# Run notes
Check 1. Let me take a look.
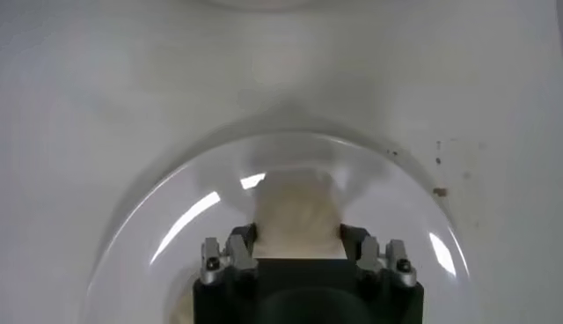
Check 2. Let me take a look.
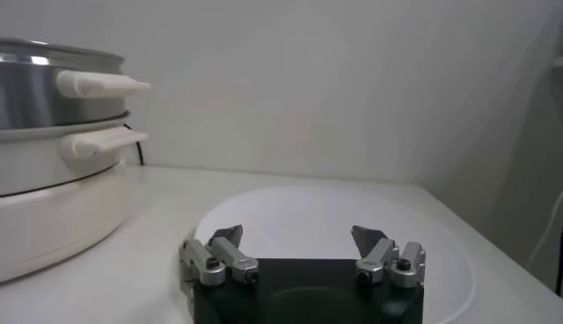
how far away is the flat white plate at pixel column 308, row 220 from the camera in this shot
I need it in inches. 17.1
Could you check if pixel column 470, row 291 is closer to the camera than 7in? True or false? false
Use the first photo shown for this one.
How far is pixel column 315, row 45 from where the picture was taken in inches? 10.3
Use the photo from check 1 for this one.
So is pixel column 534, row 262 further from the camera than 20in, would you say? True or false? false
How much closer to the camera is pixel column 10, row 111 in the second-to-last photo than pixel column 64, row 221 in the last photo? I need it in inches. 2.2
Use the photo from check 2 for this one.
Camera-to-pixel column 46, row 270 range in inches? 11.6
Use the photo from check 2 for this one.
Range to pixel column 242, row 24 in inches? 22.6
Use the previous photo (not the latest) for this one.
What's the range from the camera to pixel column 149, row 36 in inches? 9.8
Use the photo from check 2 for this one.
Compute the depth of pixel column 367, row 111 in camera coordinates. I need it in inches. 23.7
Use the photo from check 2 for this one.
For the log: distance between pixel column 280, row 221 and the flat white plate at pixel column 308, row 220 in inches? 1.8
